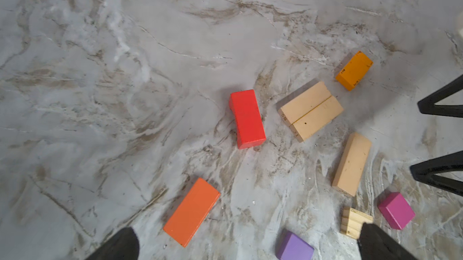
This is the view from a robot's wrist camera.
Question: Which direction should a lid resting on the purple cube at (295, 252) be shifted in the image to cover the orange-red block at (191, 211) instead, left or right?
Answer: left

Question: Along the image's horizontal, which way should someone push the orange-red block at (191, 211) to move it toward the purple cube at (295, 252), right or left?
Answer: right

